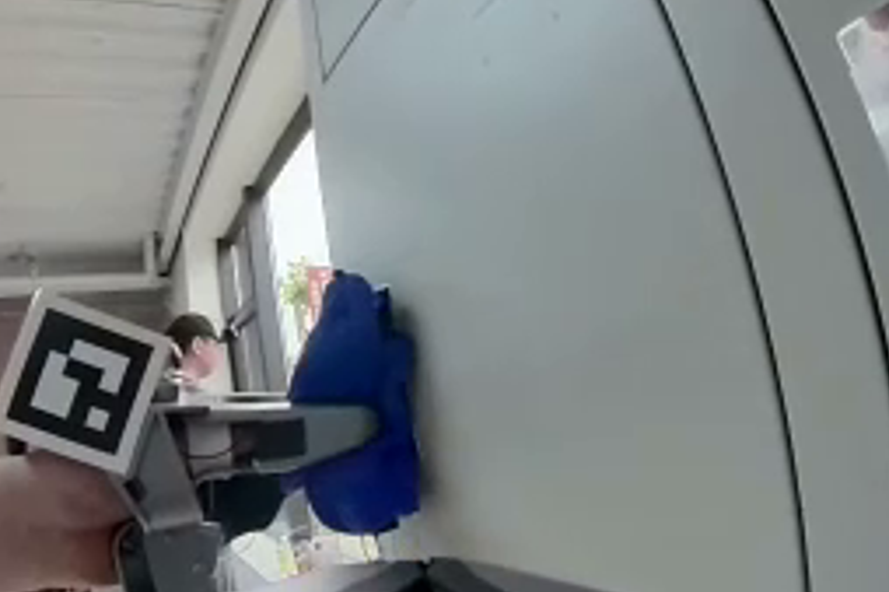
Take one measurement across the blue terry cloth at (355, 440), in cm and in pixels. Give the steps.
Physical size ≈ 14.9 cm
Edge pixels: (350, 274), (358, 533)
Apparent size = √((358 − 350)² + (533 − 274)²) = 259 px
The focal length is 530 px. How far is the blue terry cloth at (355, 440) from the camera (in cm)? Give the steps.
Depth = focal length × physical size / apparent size = 530 × 14.9 / 259 = 30.5 cm
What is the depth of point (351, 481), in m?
0.287
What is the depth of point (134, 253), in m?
4.277
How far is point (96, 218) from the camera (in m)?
3.644
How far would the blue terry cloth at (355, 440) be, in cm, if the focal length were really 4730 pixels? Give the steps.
Depth = focal length × physical size / apparent size = 4730 × 14.9 / 259 = 272.1 cm
